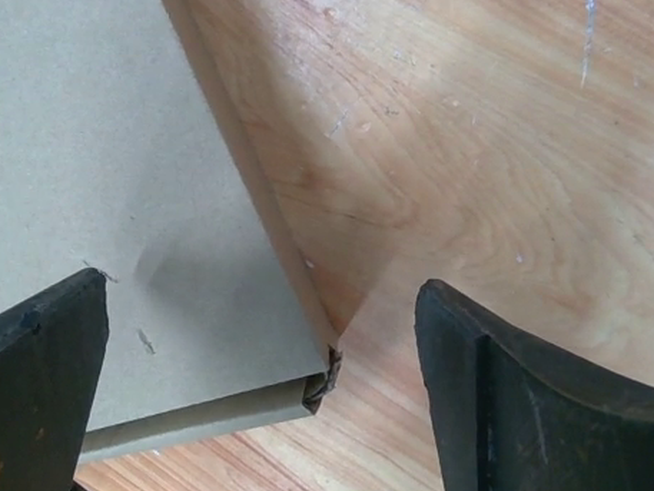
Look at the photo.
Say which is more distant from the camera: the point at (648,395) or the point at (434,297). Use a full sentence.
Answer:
Of the two, the point at (648,395) and the point at (434,297), the farther is the point at (434,297).
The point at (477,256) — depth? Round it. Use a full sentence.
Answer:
From the viewpoint of this photo, the point at (477,256) is 0.16 m away.
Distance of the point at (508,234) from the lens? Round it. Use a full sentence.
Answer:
The point at (508,234) appears at a camera distance of 0.16 m.
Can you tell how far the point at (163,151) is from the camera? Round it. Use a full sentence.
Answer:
The camera sees the point at (163,151) at a depth of 0.15 m.
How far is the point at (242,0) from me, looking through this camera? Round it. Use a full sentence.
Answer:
Relative to the camera, the point at (242,0) sits at a depth of 0.16 m.
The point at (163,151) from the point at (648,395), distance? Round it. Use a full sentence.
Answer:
The point at (648,395) lies at a distance from the point at (163,151) of about 0.11 m.
